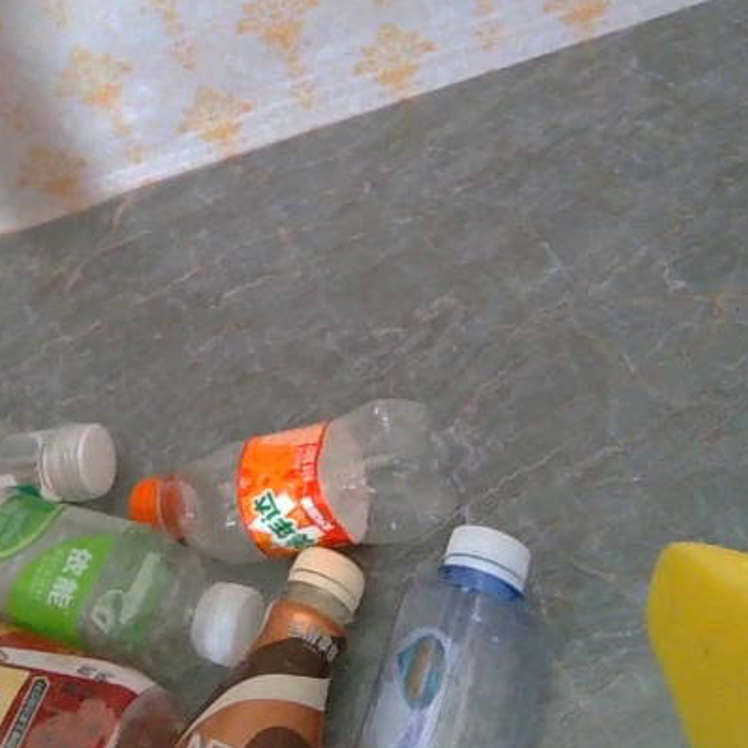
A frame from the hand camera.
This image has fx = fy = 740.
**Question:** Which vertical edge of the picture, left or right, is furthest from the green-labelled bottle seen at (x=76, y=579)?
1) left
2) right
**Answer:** 2)

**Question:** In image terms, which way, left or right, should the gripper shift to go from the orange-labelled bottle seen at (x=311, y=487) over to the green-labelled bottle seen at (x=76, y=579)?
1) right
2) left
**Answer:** 2)

